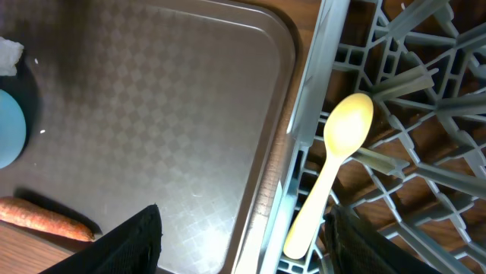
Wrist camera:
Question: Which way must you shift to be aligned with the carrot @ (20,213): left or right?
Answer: Left, judging by the image.

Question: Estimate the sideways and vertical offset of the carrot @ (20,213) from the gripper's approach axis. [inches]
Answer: To line the gripper up with the carrot @ (20,213) in its own frame, it should move 9.8 in to the left and 4.8 in down.

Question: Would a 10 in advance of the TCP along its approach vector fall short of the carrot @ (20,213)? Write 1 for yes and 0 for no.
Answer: 0

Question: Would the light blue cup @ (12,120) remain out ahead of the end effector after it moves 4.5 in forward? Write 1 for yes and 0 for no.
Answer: 1

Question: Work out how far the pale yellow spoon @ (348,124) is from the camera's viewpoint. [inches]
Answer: Around 7.4 in.

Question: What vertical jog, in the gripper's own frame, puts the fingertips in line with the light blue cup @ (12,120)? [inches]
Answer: For the arm to point straight at the light blue cup @ (12,120), its up/down shift in gripper coordinates is 1.1 in down.

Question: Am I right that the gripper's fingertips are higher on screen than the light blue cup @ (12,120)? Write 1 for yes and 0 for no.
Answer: 0.

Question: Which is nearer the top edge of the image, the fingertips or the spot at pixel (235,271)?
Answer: The fingertips are nearer the top of the image than the spot at pixel (235,271).

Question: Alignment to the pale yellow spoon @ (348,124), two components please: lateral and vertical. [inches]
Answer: You'd go 3.2 in to the right and 0.0 in up.

